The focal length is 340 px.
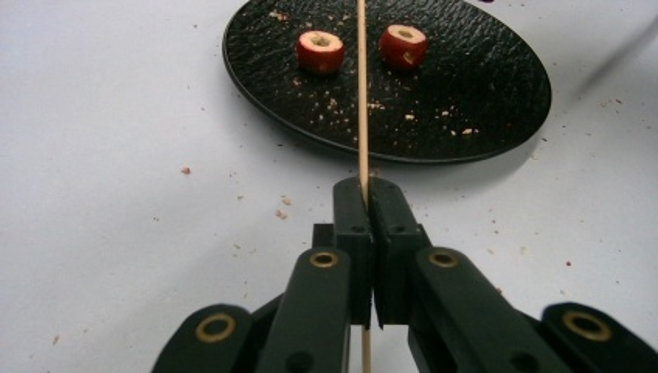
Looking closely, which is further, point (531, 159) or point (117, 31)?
point (117, 31)

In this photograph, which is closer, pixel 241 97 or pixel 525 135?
pixel 525 135

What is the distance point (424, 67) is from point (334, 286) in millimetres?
208

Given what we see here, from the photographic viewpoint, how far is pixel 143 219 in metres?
0.151

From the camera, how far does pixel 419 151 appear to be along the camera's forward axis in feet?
0.539

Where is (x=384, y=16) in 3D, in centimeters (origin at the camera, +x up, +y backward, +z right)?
(13.6, -26.7, 4.4)

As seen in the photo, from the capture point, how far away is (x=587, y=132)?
0.723 ft

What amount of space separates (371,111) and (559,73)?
0.579 feet

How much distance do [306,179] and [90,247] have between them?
3.90 inches

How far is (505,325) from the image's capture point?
5.1 centimetres

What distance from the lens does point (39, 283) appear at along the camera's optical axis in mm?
130

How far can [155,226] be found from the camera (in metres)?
0.150

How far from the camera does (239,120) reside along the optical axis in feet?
0.643

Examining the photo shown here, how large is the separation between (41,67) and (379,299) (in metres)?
0.251

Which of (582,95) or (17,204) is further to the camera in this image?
(582,95)

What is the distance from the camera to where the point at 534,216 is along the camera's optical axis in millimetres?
173

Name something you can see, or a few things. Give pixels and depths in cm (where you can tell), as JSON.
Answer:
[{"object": "black plate", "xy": [480, 94], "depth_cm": 21.5}, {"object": "wooden skewer", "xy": [360, 94]}]

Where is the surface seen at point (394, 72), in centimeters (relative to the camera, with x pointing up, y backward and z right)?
(7.7, -22.6, 4.4)
